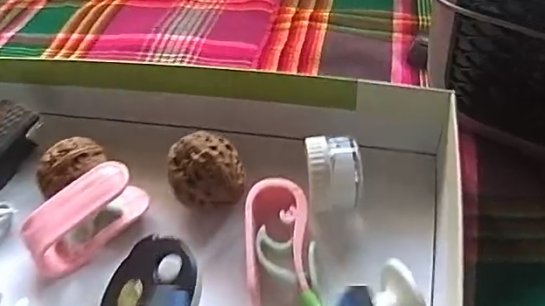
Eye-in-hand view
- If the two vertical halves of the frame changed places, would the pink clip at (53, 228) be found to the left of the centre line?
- no
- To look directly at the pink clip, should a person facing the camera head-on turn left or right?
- right
